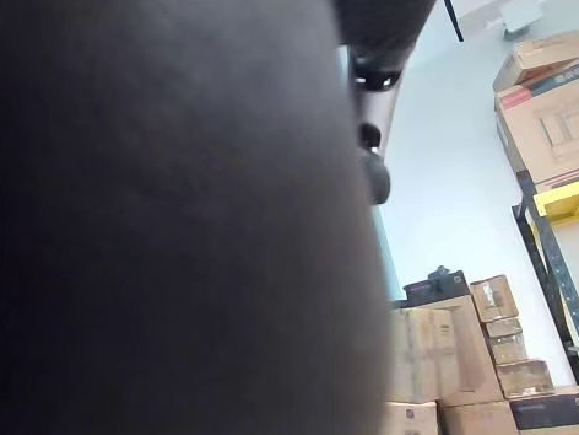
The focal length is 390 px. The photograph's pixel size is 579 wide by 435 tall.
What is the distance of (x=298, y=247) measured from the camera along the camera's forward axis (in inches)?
2.66

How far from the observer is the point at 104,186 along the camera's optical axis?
1.98 inches

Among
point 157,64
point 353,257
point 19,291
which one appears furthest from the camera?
point 353,257

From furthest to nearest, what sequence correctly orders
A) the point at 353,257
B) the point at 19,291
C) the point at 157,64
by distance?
the point at 353,257 > the point at 157,64 > the point at 19,291

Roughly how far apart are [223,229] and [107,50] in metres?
0.030

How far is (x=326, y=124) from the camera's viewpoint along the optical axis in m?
0.083

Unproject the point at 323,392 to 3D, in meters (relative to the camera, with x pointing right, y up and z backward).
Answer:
(0.006, -0.029, -0.062)

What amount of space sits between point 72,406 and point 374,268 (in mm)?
66

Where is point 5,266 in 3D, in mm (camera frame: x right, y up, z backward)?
(-30, -5, -39)

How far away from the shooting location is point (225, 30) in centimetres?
7.0

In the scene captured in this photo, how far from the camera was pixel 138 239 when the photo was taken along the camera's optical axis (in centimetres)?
4.9

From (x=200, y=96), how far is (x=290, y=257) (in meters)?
0.030

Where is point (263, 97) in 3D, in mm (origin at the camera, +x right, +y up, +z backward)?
(-5, 21, -72)

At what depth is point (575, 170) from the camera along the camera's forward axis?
1288 millimetres

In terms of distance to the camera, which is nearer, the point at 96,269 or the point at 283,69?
the point at 96,269

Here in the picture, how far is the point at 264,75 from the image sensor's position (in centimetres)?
7.4

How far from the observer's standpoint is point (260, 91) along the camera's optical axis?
0.238 feet

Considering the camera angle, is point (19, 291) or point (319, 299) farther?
point (319, 299)

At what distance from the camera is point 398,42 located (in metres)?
0.144

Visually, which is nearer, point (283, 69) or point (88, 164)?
point (88, 164)
